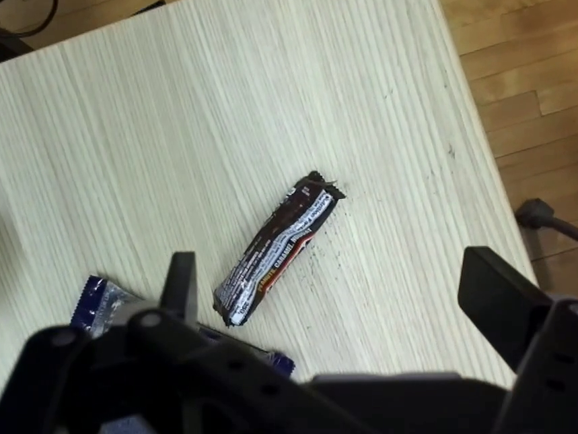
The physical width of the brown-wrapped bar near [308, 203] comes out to 33mm.
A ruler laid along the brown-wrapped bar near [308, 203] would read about 121mm.
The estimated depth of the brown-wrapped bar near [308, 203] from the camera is 347mm.
